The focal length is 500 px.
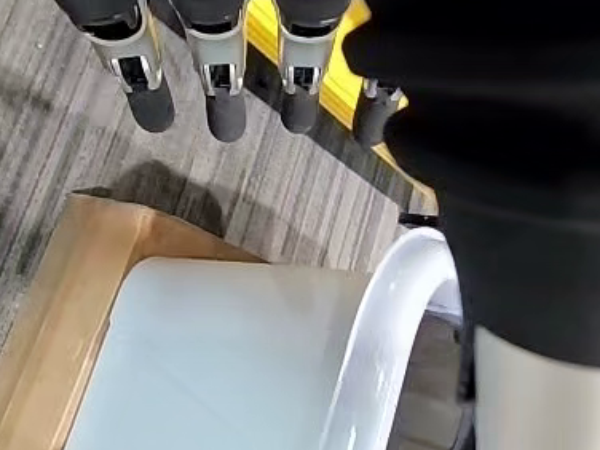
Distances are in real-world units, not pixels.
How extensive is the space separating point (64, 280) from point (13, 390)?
0.13 metres

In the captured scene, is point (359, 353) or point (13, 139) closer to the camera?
point (359, 353)

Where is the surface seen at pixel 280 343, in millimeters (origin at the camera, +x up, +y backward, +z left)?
(-72, -300, 12)

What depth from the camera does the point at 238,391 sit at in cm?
30.7

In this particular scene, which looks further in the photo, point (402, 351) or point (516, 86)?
point (402, 351)

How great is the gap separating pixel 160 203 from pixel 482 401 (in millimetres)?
677

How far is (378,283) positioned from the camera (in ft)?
0.82

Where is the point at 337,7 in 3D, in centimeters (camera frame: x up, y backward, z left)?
(4.6, -10.8, -0.8)

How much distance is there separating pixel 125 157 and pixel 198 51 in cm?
56.9

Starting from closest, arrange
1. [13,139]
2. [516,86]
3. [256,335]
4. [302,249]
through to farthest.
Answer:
[516,86] < [256,335] < [13,139] < [302,249]

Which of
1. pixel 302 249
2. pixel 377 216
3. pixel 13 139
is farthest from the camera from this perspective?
pixel 377 216

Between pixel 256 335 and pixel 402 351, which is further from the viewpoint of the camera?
pixel 256 335

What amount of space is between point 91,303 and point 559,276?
1.594 feet

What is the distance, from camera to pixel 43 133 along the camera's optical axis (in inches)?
23.07

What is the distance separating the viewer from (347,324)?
0.889 feet

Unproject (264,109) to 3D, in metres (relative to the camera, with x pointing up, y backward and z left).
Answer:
(0.199, -0.857, 0.063)

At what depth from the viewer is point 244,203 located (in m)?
0.84

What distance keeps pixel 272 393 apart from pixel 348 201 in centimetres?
79.9

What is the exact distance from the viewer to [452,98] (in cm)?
6.3

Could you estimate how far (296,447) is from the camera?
254 millimetres

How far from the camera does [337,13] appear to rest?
0.387 ft

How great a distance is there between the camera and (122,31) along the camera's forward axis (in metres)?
0.12

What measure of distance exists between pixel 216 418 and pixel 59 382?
0.23 m
